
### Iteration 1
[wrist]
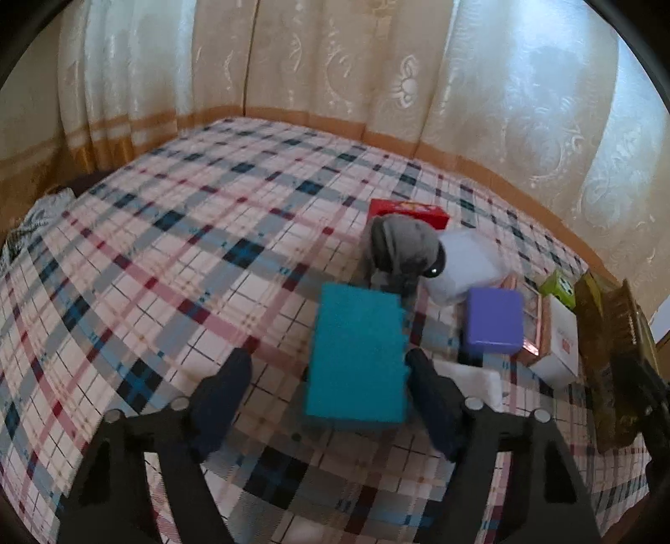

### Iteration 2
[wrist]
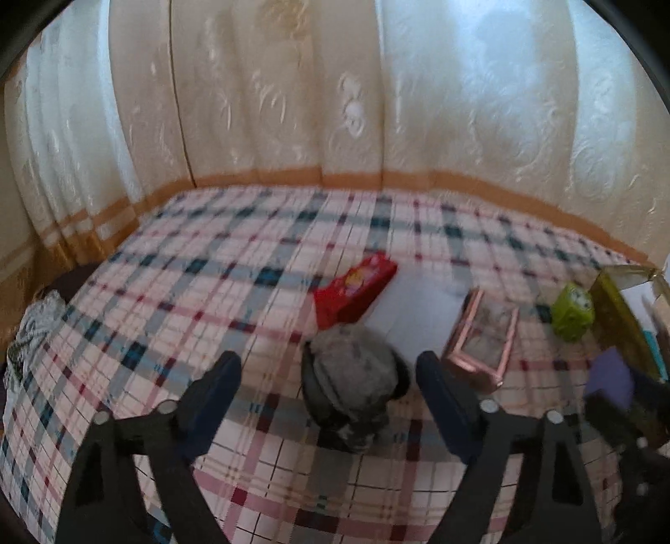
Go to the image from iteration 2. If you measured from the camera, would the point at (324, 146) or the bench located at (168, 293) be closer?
The bench located at (168, 293).


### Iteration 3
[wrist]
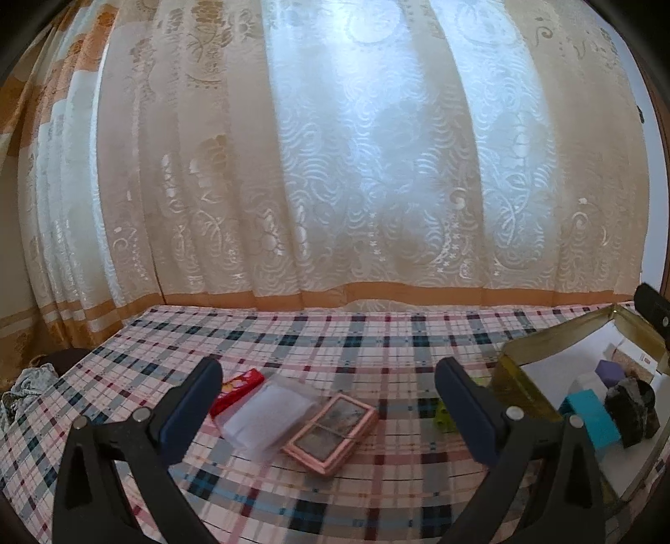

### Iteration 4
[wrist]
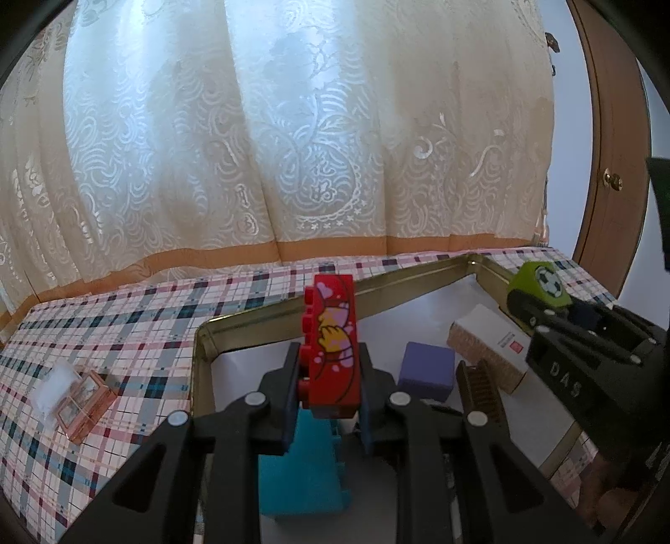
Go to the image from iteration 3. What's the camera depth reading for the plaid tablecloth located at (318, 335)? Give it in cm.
33.6 centimetres.

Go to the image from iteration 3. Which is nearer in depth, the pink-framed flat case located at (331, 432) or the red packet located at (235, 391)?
The pink-framed flat case.

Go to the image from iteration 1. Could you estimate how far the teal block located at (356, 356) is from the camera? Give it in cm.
10.0 centimetres.

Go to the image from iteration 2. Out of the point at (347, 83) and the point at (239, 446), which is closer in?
The point at (239, 446).

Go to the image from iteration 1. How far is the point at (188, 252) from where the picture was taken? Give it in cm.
16.1 centimetres.

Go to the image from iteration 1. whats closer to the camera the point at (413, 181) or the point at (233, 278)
The point at (233, 278).

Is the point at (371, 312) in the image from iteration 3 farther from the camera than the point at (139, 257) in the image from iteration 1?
Yep.

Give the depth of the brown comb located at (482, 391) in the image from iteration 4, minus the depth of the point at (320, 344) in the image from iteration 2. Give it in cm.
3.1 centimetres.

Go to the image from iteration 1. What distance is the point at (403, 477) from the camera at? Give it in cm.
9.3 centimetres.

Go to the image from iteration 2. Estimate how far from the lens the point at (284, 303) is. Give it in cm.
19.3 centimetres.

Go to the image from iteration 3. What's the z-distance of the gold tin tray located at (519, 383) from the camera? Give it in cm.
15.0 centimetres.

